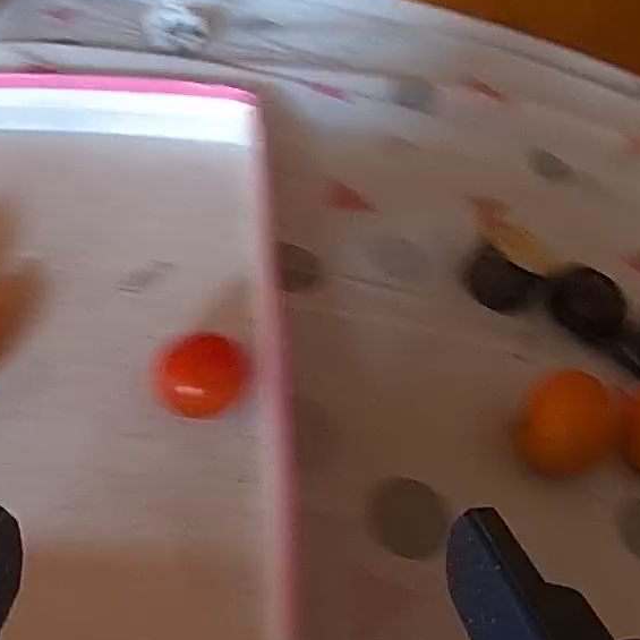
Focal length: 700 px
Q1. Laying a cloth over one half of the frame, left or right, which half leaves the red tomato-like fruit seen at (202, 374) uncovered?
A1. right

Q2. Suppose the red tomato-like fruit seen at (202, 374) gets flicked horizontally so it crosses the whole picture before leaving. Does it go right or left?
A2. right

